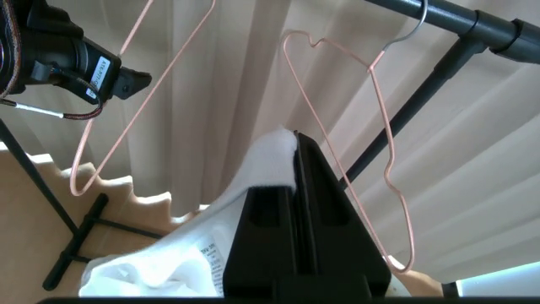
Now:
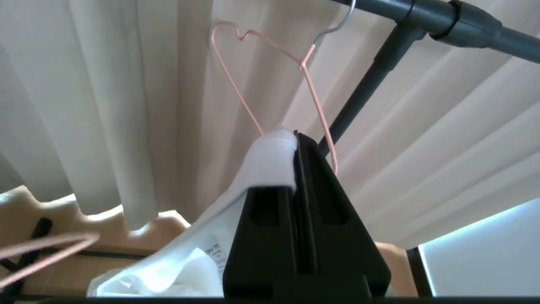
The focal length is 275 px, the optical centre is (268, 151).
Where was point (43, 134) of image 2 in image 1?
[118, 118]
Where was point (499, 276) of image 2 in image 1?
out of view
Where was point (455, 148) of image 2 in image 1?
[507, 176]
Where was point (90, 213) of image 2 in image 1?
[141, 195]
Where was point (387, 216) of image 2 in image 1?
[424, 242]
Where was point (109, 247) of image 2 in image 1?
[152, 228]
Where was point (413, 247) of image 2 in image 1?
[450, 282]
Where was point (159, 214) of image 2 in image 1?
[200, 206]
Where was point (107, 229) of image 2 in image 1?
[153, 212]
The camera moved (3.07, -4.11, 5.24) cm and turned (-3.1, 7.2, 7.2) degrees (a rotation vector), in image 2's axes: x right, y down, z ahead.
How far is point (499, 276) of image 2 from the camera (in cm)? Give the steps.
Match in image 1: out of view, so can't triangulate
Depth ≈ 106.0 cm
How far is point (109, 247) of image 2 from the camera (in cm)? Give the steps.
Match in image 1: (152, 228)
Lens distortion: small
Corrected for the turn = (152, 228) rotated by (3.1, -7.2, -7.2) degrees = (122, 233)
Shift in y = 233 − 247 = -14 px
Pixels from centre = 233 − 151 = 82 px
Depth = (focal length × move down − pixels from centre × move ahead) / shift = (275 × (-4.11) − 82 × 5.24) / (-14) = (-1130.25 − 429.68) / (-14) = -1559.93 / (-14) = 111.4 cm
